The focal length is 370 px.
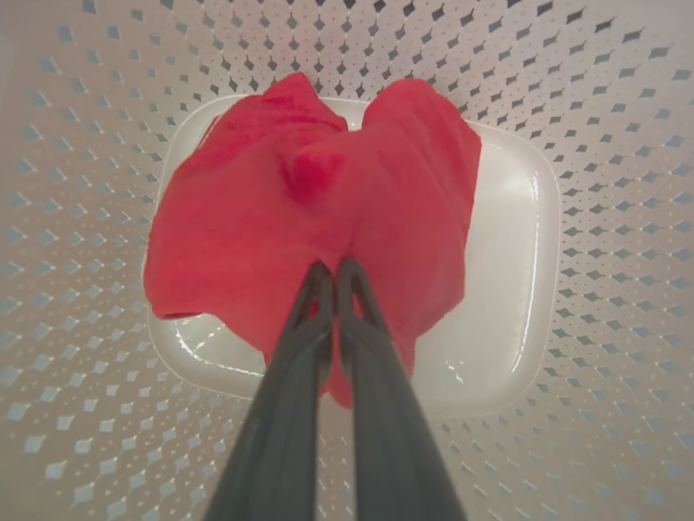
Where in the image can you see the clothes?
(286,213)

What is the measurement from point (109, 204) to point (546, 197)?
0.868 feet

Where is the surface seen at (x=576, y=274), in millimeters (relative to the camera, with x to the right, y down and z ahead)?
(146, 9, 239)

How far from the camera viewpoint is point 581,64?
16.6cm

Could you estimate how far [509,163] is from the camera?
25.4 centimetres

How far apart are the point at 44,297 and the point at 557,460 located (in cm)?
26.3

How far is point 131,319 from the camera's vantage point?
0.205m

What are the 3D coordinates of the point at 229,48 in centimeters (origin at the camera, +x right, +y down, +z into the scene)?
(-6.0, -10.8, 18.6)

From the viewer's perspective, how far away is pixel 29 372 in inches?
5.73

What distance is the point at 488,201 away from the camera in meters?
0.264

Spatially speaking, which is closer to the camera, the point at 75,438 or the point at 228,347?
the point at 75,438

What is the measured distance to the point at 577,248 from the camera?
0.239 meters

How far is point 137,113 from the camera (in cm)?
18.4

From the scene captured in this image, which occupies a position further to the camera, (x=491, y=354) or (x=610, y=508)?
(x=491, y=354)

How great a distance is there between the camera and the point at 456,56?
0.179m

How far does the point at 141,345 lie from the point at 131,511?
0.283 ft

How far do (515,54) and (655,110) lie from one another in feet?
0.228

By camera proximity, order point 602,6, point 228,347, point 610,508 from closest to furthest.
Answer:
1. point 602,6
2. point 610,508
3. point 228,347
